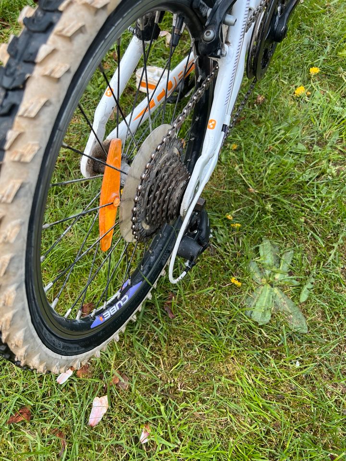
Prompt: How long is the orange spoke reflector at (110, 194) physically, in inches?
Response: 5 inches.

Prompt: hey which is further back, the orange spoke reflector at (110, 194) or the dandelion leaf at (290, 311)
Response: The dandelion leaf.

